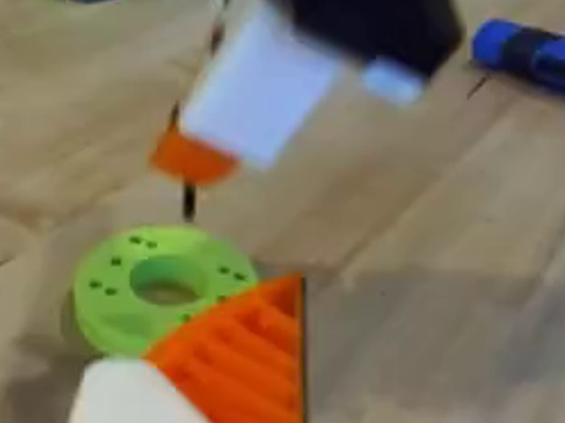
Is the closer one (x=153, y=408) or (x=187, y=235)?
(x=153, y=408)

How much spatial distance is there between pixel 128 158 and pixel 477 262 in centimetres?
21.8

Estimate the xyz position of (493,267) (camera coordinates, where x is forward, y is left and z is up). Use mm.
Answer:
(466, -119, -32)

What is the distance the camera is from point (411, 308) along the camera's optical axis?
43.1cm

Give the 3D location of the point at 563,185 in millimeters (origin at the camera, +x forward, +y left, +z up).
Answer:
(547, -186, 17)

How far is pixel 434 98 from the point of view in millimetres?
625

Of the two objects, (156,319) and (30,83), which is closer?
(156,319)

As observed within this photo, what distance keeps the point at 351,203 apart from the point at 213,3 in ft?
0.971

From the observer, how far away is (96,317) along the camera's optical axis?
0.371 m

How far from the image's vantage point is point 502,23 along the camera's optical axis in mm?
669

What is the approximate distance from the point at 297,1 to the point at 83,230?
0.256 m

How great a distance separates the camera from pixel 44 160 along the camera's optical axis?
19.61 inches

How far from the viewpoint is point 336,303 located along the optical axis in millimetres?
425

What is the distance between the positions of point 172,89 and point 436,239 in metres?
0.222

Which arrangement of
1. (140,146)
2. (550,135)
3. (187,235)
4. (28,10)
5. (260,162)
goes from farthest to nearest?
(28,10), (550,135), (140,146), (187,235), (260,162)

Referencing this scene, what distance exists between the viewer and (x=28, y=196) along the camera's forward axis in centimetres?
46.7

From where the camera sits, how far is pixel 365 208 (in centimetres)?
50.0

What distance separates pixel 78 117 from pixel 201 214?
12.6 centimetres

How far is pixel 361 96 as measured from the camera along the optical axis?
24.14 inches

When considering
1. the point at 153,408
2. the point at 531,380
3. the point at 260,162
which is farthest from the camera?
the point at 531,380

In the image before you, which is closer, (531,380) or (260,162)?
(260,162)

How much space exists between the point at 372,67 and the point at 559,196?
1.095 ft

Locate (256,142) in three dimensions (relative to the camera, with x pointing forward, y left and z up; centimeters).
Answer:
(26.4, 0.8, 2.2)
